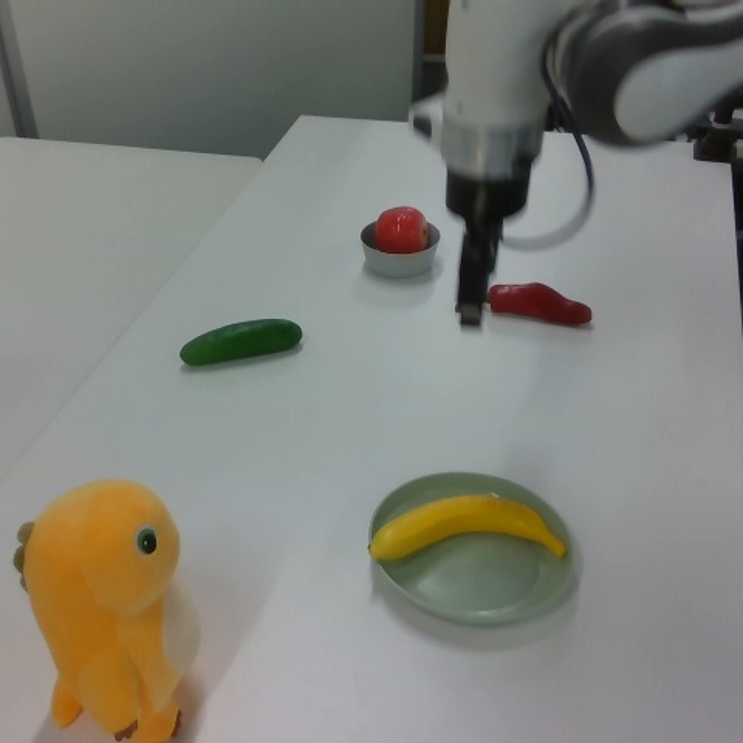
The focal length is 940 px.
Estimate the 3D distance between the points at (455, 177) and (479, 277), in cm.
9.3
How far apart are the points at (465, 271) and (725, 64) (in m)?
0.268
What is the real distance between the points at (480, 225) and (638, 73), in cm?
21.6
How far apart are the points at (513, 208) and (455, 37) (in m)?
0.169
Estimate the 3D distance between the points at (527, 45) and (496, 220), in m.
0.166
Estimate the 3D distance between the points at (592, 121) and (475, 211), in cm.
15.8
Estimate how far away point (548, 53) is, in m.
0.766
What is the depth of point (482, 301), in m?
0.876
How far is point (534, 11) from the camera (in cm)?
73.1
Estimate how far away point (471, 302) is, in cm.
88.1
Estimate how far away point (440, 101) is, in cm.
85.4
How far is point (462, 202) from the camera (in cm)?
86.0
